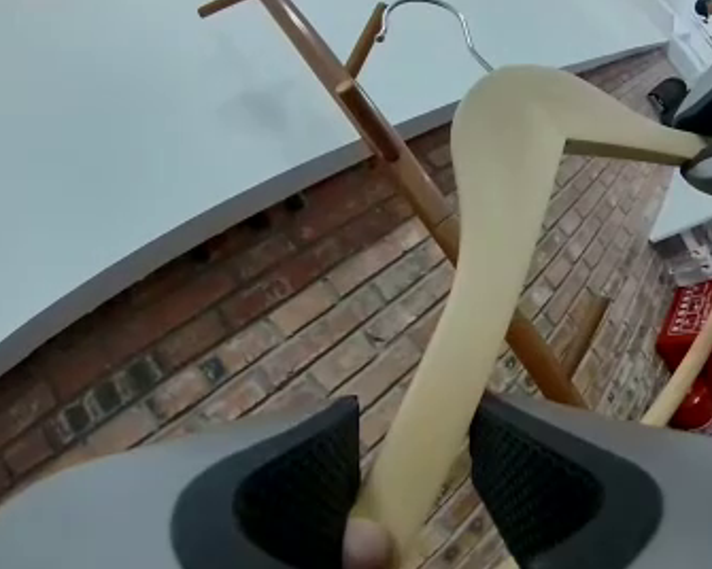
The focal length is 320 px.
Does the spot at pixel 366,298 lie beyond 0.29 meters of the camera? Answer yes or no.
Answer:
yes
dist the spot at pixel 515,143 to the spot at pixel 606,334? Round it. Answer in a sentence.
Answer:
Going straight from the spot at pixel 515,143 to the spot at pixel 606,334 covers 88 centimeters.
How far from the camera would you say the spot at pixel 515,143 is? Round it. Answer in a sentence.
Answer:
The z-distance from the camera to the spot at pixel 515,143 is 9 centimeters.
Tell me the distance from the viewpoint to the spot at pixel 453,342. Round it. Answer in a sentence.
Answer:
From the viewpoint of this photo, the spot at pixel 453,342 is 9 centimeters away.
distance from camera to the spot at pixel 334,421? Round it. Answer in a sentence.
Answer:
From the lens, the spot at pixel 334,421 is about 9 centimeters away.
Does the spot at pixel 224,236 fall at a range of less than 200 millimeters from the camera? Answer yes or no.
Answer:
no
